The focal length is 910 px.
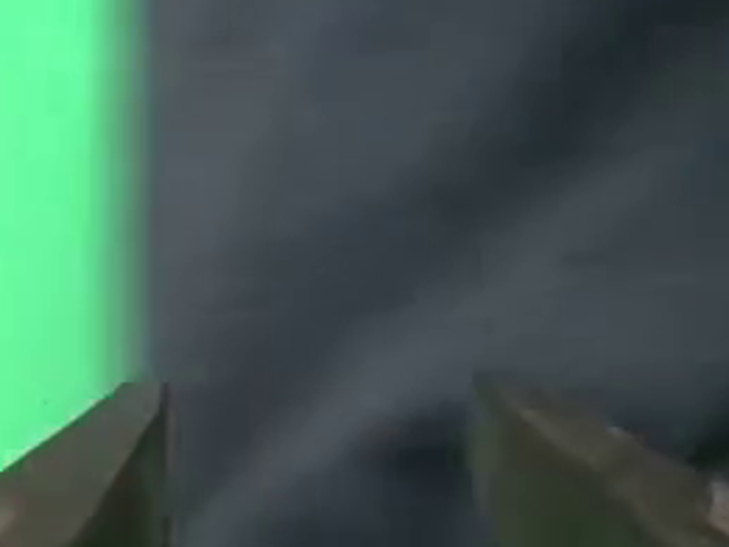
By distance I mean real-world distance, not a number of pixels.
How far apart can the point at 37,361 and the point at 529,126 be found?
127 mm

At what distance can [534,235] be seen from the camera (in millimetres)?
185

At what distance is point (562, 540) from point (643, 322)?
0.105 metres

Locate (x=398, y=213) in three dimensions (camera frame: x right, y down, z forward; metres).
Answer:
(0.006, -0.012, 0.186)

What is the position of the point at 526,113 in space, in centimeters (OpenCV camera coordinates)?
(3.1, -3.2, 18.6)

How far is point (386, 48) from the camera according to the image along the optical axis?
0.628 feet

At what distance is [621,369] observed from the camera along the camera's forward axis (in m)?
0.176

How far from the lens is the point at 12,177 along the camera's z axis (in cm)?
23.7

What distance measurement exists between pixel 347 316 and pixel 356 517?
39mm

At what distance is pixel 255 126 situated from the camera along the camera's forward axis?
194mm

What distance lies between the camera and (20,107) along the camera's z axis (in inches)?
9.65

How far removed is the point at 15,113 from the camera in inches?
9.62

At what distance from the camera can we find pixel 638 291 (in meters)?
0.181

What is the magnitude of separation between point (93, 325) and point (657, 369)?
0.422 ft

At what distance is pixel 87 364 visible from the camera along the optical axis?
0.706 ft

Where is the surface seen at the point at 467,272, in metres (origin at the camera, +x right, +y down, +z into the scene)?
(0.020, 0.000, 0.185)

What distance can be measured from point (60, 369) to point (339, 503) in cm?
8.2
